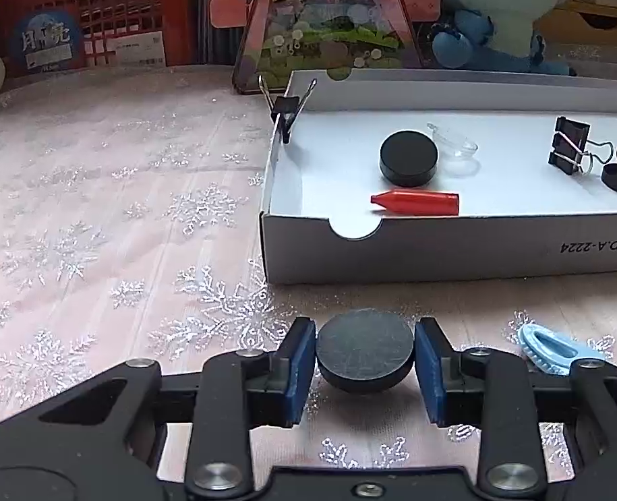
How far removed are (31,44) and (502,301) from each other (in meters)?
0.59

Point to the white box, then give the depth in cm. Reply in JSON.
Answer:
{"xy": [527, 250], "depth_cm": 20.4}

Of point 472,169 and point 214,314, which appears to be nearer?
point 214,314

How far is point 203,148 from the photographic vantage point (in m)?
0.34

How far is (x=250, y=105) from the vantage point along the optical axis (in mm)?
417

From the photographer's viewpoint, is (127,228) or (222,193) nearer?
(127,228)

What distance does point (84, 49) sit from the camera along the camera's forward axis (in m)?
0.52

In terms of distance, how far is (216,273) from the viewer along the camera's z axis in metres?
0.23

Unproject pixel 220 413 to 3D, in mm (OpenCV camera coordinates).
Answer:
(-15, 28, 82)

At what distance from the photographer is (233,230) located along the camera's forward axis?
25.7 centimetres

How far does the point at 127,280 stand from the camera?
0.738ft

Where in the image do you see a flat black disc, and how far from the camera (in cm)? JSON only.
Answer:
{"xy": [365, 349], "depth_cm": 14.9}

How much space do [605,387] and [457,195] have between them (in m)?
0.18

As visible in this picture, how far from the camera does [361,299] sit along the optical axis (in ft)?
0.69

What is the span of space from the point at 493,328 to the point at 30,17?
0.60 m

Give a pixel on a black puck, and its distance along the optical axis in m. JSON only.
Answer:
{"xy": [409, 157], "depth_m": 0.280}

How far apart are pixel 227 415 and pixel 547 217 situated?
0.538ft

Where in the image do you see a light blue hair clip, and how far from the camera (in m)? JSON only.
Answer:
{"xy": [554, 351], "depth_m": 0.171}

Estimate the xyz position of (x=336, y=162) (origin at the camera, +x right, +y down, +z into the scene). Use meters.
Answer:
(0.017, -0.055, 0.312)

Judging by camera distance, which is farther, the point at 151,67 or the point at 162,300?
the point at 151,67

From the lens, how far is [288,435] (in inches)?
6.23

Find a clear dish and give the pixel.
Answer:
[456, 145]
